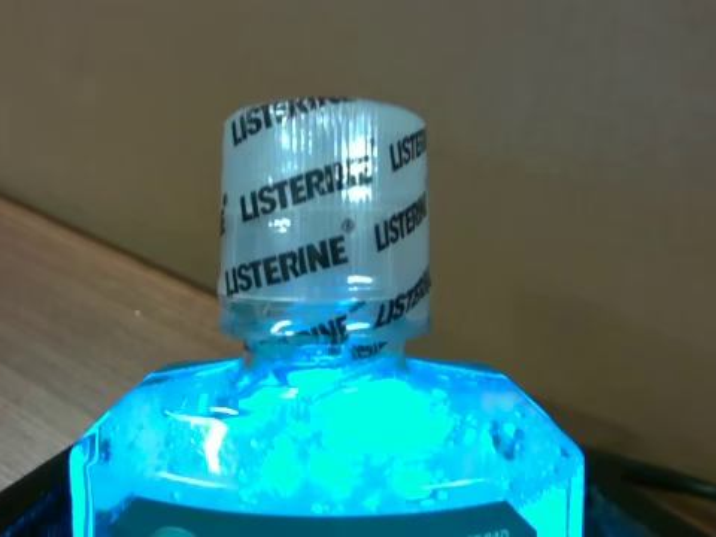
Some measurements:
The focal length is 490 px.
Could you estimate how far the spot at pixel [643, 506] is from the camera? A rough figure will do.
6 centimetres
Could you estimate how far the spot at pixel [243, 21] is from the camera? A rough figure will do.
20 centimetres
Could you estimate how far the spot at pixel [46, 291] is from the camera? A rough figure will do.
30 centimetres
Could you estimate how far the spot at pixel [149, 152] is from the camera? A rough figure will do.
27 centimetres
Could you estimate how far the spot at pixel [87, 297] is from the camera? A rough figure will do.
30 centimetres
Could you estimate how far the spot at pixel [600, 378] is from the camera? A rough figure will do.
23 centimetres
